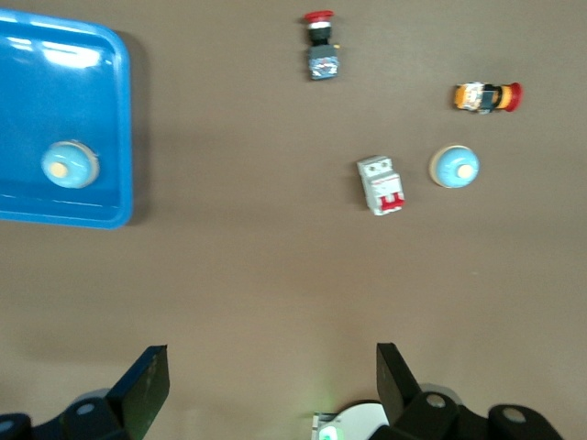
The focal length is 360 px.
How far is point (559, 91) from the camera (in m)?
0.501
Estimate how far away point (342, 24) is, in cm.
45.8
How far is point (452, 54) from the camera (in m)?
0.477
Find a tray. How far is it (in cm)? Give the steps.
Location: (123, 137)
Endpoints: (66, 19), (66, 225)
Apparent span = 225 − 19 = 206 px
Real span ≈ 26.6 cm
Depth = focal length × real span ÷ apparent span = 360 × 26.6 ÷ 206 = 46.5 cm
